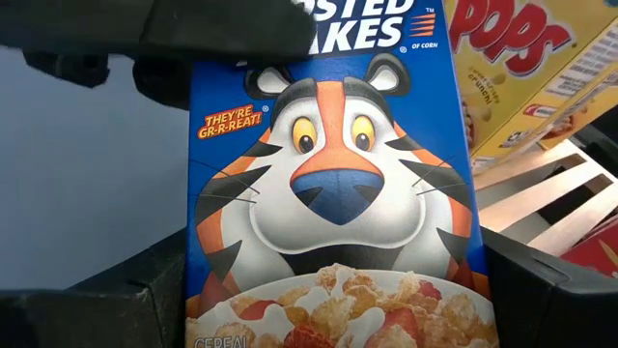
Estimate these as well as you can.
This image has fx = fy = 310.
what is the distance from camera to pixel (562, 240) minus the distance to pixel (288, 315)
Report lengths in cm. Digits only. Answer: 11.8
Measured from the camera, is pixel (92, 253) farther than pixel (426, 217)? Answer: Yes
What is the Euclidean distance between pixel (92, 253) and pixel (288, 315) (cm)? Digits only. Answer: 24.2
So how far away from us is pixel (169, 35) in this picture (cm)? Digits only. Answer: 6.8
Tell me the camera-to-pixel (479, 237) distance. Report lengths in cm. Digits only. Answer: 6.9
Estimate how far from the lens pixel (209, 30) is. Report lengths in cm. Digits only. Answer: 6.9
